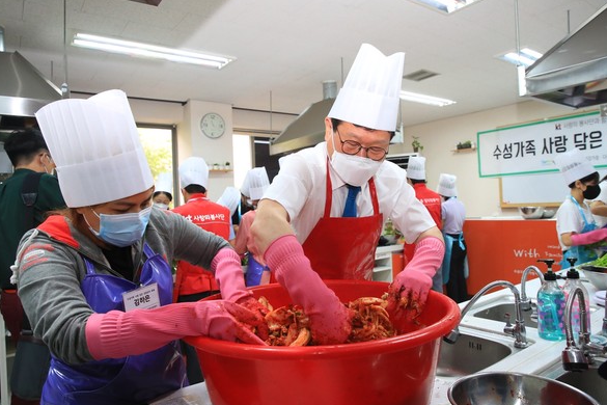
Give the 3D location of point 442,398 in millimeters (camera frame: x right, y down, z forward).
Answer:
(367, 517, 1067)

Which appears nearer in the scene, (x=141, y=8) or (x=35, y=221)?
(x=35, y=221)

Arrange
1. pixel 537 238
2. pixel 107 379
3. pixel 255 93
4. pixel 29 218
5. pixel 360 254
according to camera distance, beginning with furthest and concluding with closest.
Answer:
pixel 255 93
pixel 537 238
pixel 29 218
pixel 360 254
pixel 107 379

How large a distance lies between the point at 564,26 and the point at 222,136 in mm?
4680

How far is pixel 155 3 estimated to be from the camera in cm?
235

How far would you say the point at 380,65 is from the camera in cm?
139

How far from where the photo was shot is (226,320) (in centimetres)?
80

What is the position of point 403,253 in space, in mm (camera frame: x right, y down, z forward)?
(1272, 656, 5161)

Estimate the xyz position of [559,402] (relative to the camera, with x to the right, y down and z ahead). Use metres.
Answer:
(0.59, 0.46, 0.92)

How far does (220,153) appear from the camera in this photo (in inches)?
255

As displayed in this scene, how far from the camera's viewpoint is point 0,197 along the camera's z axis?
2.17m

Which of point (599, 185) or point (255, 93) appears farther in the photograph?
point (255, 93)

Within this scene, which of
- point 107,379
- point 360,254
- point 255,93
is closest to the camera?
point 107,379

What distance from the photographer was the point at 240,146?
749cm

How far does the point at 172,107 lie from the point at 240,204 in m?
2.40

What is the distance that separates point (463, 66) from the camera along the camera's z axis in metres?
5.17

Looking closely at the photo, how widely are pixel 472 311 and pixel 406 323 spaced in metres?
1.14

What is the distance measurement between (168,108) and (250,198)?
2556mm

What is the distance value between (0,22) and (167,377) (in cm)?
385

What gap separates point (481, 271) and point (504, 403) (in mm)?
4958

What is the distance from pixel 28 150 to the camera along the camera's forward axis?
2329mm

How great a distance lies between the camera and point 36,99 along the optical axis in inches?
121

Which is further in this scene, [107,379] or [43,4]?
[43,4]
